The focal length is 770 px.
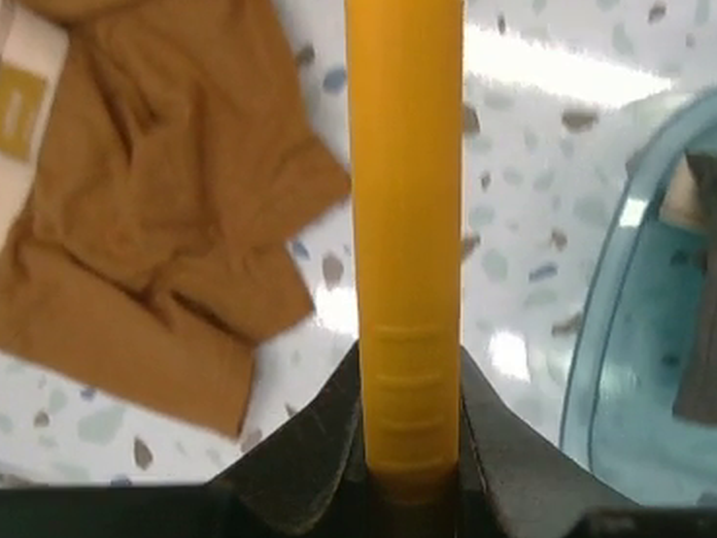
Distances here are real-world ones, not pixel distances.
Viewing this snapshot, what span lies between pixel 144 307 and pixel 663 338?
0.940 ft

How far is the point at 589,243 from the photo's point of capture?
413mm

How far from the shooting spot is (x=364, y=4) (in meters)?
0.068

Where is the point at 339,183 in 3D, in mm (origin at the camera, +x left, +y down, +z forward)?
(10, -45, 409)

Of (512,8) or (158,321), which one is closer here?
(512,8)

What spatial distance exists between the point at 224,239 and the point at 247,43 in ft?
0.345

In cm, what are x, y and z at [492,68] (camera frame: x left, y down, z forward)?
(-7.2, -10.7, 40.3)

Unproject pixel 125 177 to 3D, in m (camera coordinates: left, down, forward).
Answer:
(0.123, -0.048, 0.415)

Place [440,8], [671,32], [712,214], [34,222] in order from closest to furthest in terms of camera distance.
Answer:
[440,8] → [712,214] → [671,32] → [34,222]

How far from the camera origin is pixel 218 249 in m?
0.427

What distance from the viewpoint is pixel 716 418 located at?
1.250 feet

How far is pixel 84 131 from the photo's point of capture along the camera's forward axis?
409 mm

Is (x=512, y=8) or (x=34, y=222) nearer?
(x=512, y=8)

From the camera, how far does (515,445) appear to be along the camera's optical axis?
9.1 cm

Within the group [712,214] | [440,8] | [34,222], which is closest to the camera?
[440,8]

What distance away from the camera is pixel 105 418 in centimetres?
46.6

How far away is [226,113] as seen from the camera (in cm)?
41.3

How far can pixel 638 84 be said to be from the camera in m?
0.395

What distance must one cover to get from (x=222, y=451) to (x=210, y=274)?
110 millimetres

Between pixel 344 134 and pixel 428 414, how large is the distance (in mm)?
347

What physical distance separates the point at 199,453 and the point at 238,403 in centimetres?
5.4

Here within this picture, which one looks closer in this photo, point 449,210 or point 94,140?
point 449,210

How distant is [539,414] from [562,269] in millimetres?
86
